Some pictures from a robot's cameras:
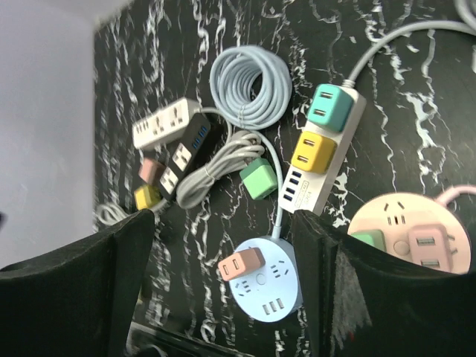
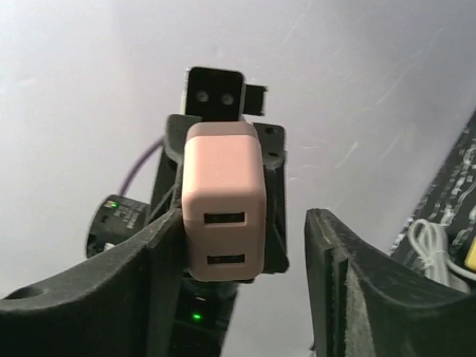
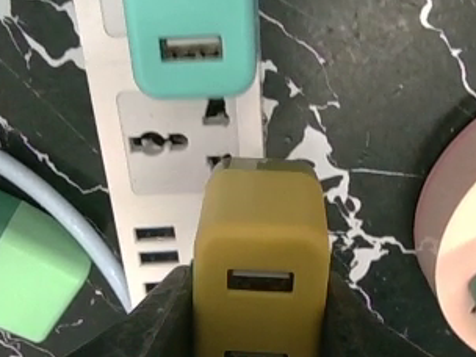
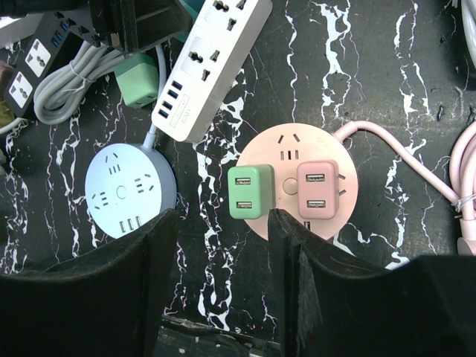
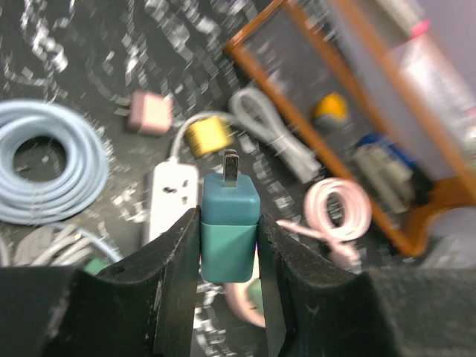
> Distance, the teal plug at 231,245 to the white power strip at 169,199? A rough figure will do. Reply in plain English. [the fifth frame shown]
Approximately 20 centimeters.
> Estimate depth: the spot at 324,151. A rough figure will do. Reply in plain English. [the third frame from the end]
The depth is 22 centimeters.
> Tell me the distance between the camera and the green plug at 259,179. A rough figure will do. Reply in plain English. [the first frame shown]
About 40 centimeters.
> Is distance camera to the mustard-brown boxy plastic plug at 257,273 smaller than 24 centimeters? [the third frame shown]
yes
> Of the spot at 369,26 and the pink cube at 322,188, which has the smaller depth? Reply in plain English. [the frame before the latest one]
The pink cube at 322,188, I think.
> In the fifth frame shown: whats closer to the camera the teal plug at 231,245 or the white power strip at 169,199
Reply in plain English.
The teal plug is closest.
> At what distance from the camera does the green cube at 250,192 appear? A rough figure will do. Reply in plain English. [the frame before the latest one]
It's 22 centimeters away.
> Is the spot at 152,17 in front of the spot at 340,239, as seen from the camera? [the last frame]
yes
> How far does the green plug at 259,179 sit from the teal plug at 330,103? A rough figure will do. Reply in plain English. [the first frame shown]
I get 14 centimeters.
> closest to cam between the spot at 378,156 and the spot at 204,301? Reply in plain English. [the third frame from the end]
The nearer one is the spot at 204,301.
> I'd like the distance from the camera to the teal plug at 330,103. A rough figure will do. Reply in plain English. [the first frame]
The camera is 29 centimeters from the teal plug at 330,103.
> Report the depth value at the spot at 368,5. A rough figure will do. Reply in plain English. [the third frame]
19 centimeters, roughly.
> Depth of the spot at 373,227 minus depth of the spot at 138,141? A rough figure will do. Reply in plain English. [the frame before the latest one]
-9 centimeters, approximately.
